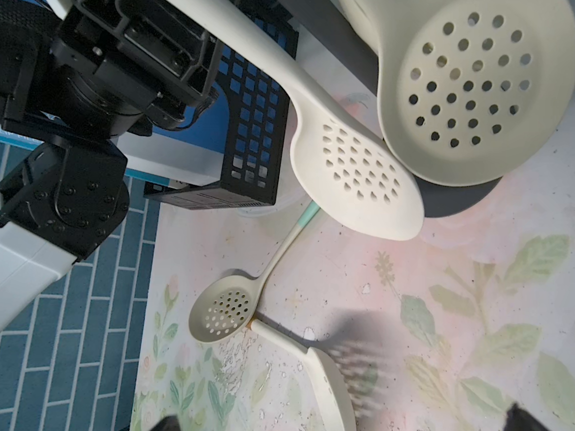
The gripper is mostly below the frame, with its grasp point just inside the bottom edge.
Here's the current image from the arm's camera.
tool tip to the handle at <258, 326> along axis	29 centimetres
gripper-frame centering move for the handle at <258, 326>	11 centimetres left / 22 centimetres down
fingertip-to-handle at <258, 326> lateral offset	11 centimetres left
